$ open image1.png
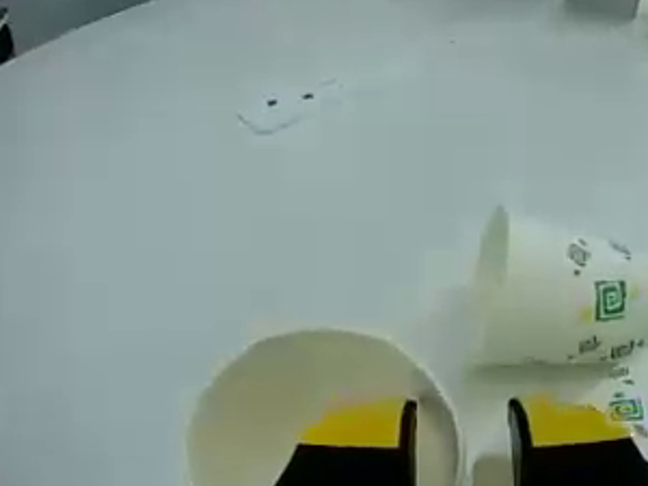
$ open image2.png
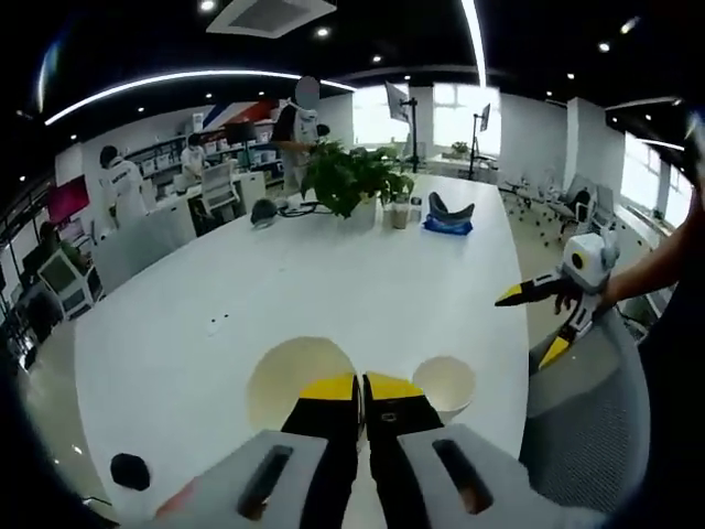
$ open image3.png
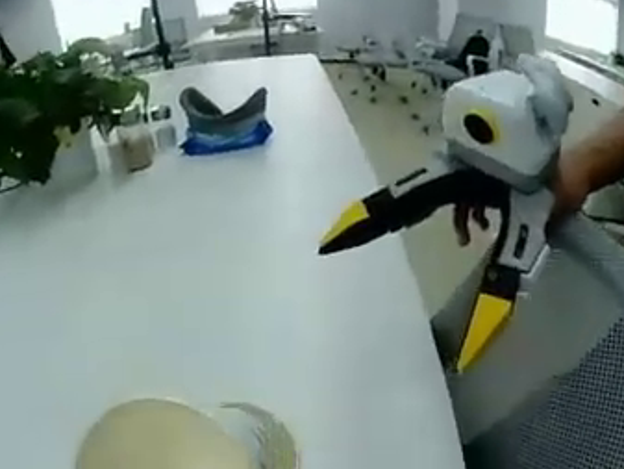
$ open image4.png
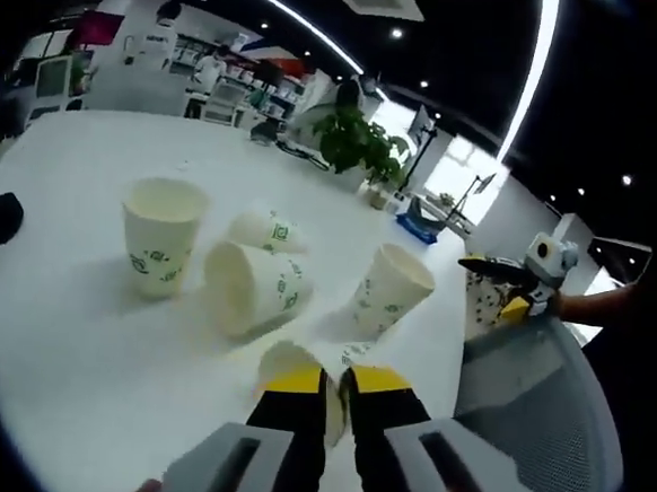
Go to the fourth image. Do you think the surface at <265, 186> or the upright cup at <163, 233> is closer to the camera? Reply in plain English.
Measured from the camera, the closer of the surface at <265, 186> and the upright cup at <163, 233> is the upright cup at <163, 233>.
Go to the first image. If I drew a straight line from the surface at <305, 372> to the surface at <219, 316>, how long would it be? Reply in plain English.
The actual distance between the surface at <305, 372> and the surface at <219, 316> is close to 10.8 cm.
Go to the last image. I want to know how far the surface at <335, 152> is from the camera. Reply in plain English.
From the lens, the surface at <335, 152> is about 79.9 cm away.
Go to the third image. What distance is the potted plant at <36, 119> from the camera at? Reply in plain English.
From the lens, the potted plant at <36, 119> is about 51.5 cm away.
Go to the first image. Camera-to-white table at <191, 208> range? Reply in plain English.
The z-distance from the camera to the white table at <191, 208> is 31.4 cm.
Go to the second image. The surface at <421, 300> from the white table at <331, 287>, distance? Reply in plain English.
Going straight from the surface at <421, 300> to the white table at <331, 287> covers 20.6 cm.
